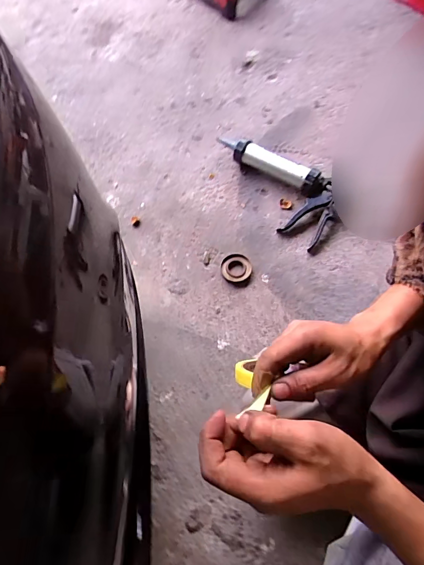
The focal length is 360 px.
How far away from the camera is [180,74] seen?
3.922 feet

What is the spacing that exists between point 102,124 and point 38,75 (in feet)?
1.268

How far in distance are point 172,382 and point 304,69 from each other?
1047mm

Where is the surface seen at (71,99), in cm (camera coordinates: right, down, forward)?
(-46.3, -60.5, 119.4)

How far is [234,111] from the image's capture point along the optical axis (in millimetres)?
1120

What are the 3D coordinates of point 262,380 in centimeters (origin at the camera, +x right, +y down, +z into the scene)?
(4.5, 8.7, 32.1)

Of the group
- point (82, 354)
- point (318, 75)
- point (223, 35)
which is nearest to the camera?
point (82, 354)

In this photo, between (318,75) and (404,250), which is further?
(318,75)

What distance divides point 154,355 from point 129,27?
4.042 ft

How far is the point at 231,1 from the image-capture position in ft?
4.332

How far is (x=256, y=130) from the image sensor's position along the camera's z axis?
42.91 inches

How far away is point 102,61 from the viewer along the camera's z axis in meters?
1.250

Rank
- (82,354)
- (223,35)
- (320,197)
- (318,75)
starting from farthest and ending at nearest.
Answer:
(223,35) → (318,75) → (320,197) → (82,354)

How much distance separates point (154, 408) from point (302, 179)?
66.2 cm

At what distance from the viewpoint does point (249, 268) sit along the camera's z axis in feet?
2.907

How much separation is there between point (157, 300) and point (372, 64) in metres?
1.017

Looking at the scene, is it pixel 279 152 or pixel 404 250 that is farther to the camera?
pixel 279 152

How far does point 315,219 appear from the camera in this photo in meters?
0.929

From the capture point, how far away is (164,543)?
2.260 feet

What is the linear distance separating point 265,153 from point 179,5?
2.648 ft

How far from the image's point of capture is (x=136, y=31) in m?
1.333

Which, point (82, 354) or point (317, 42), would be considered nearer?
point (82, 354)

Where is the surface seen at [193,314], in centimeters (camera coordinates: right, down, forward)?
(-4.5, 7.7, 86.0)
